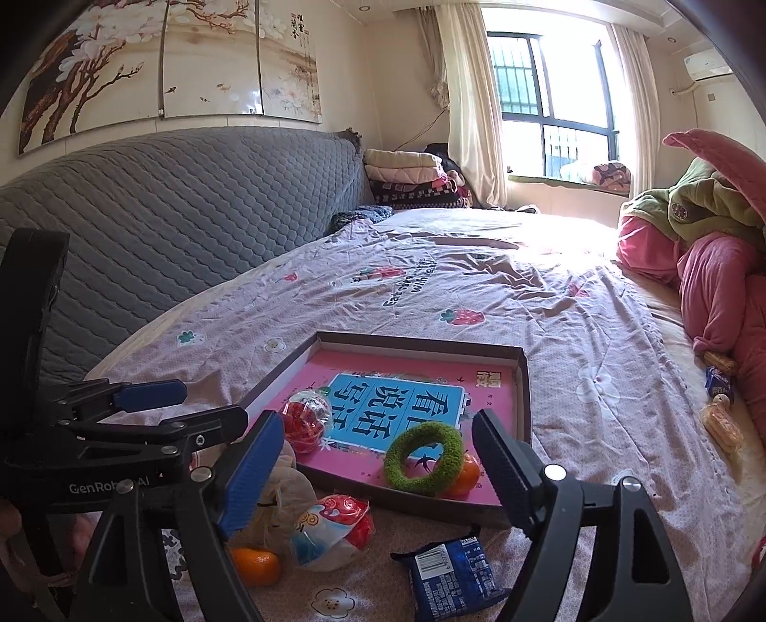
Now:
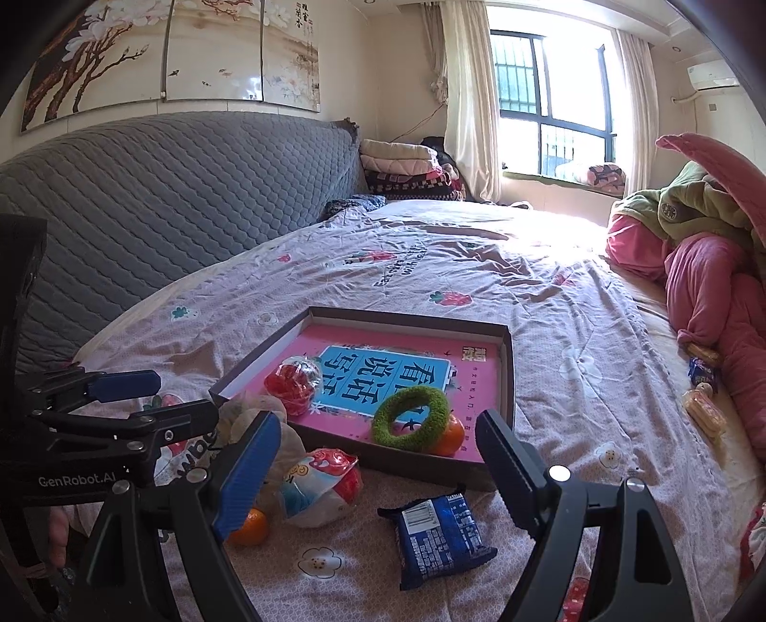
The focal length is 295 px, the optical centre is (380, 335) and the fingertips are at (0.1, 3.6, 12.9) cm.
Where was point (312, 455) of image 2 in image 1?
[322, 503]
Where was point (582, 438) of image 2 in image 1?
[599, 466]
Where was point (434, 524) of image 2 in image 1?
[448, 569]
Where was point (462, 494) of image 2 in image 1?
[476, 536]
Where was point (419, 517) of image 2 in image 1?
[432, 563]
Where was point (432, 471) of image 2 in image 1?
[446, 513]
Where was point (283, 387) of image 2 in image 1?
[290, 427]
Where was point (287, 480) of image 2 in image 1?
[297, 528]
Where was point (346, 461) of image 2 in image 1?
[358, 508]
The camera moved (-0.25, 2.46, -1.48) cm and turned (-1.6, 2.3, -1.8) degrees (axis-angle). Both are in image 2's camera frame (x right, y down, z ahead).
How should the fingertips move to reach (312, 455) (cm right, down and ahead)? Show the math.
Same point in image 1: (322, 503)
Lens distortion: too large to triangulate
Depth by eye ≈ 19.4 cm
Right of the camera ≈ -4.8 cm
Down from the camera ≈ 8.6 cm
Offset = (right, down, depth) - fingertips = (-4.8, 8.6, 19.4) - (0.1, 3.6, 12.9) = (-4.9, 5.0, 6.5) cm
Would the fingertips close on that exact spot? no
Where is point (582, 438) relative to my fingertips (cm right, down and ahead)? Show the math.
Same point in image 1: (599, 466)
Lens distortion: too large to triangulate
Depth by eye ≈ 22.6 cm
Right of the camera ≈ 19.9 cm
Down from the camera ≈ 10.1 cm
Offset = (right, down, depth) - fingertips = (19.9, 10.1, 22.6) - (0.1, 3.6, 12.9) = (19.8, 6.5, 9.7) cm
Would the fingertips close on that exact spot? no
